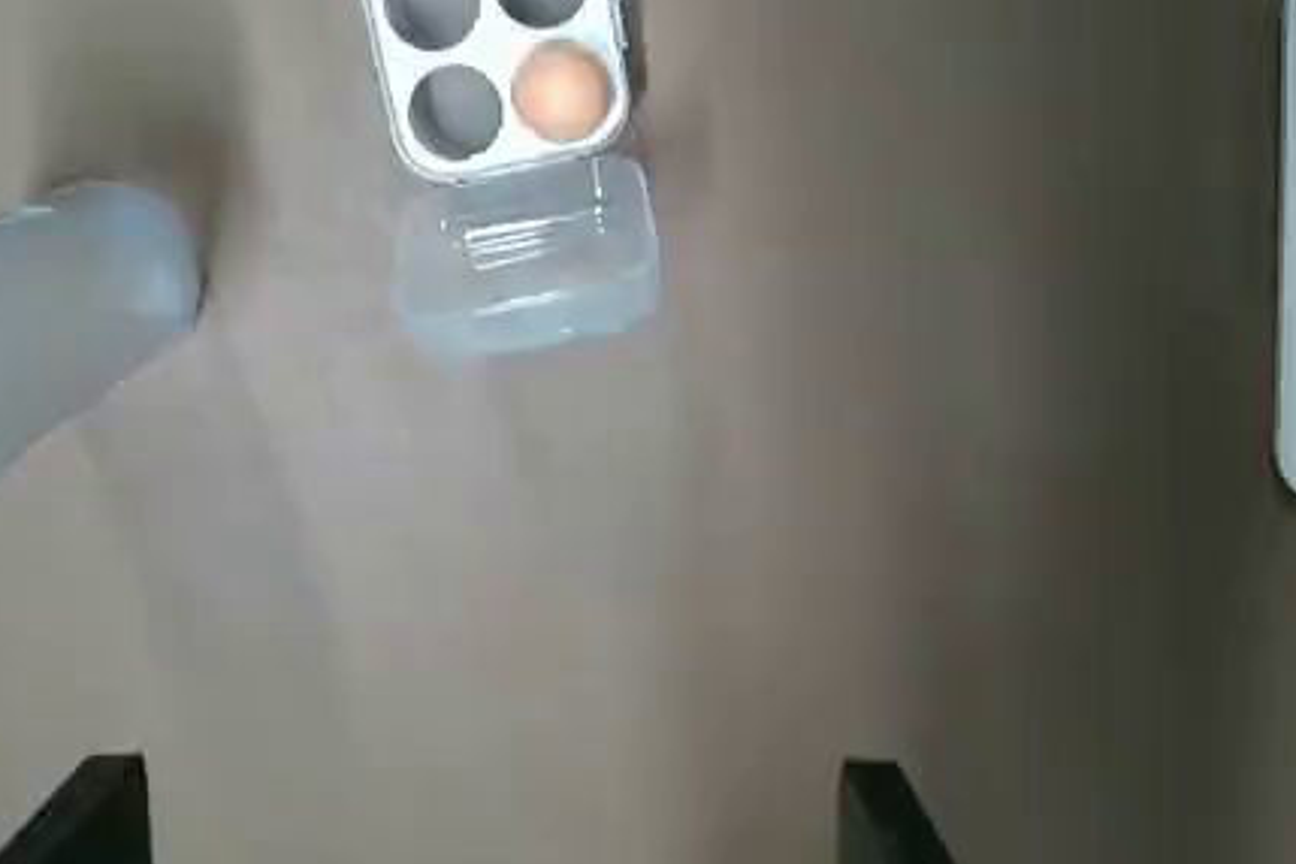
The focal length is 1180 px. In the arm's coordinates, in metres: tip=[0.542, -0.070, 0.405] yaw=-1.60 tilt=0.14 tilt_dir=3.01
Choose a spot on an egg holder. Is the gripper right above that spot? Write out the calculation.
Egg holder: pixel (530, 252)
Where the gripper would land: (565, 332)
Gap right in the image ≈ -0.018 m
Gap up in the image ≈ 0.018 m
Image right, in the arm's axes = (cos(yaw), sin(yaw)) = (cos(-1.60), sin(-1.60)) = (-0.029, -1.000)
Image up, in the arm's axes = (-sin(yaw), cos(yaw)) = (1.000, -0.029)
Move = gap right · image right + gap up · image up = -0.018 · (-0.029, -1.000) + 0.018 · (1.000, -0.029) = (0.019, 0.017) m
Target = tip + move = (0.542, -0.070) + (0.019, 0.017) = (0.561, -0.053) m
Distance to move = √(0.019² + 0.017²) = 0.025 m
Lined up (within 0.02 m)? 0.025 ≥ 0.02, so no
